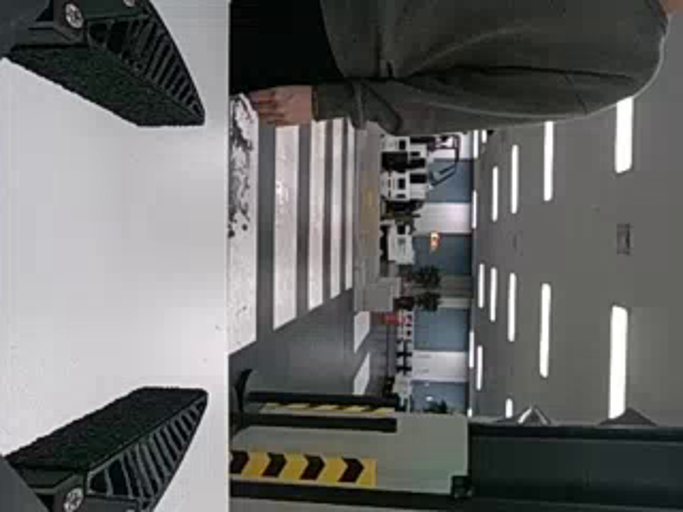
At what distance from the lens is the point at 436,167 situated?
10008mm

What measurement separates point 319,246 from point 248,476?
2494mm

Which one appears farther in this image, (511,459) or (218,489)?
(511,459)

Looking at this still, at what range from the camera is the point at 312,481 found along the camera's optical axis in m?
2.212

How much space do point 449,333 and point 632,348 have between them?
6.608 metres

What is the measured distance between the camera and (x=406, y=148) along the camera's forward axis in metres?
9.163

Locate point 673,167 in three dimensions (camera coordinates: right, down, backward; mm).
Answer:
(2277, -608, -2990)

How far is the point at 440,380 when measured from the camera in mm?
10270

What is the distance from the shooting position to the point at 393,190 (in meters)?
9.136

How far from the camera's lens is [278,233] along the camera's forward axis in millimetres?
3250

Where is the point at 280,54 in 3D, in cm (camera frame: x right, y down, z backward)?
(-9.6, -32.3, -74.8)

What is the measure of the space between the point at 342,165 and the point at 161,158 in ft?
17.047

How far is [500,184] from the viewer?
9.019m

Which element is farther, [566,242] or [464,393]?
[464,393]

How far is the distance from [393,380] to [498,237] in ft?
12.991

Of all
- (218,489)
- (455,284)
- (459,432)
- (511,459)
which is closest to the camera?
(218,489)

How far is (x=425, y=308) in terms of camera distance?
33.358 feet

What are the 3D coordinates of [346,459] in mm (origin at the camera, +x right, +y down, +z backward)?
(30, 980, -2228)

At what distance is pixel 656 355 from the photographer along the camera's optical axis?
124.70 inches

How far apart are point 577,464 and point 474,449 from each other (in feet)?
1.038

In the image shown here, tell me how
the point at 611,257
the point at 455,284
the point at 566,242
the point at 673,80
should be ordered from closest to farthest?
the point at 673,80 < the point at 611,257 < the point at 566,242 < the point at 455,284

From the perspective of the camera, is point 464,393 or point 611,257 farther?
point 464,393

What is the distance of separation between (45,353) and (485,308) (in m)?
9.506
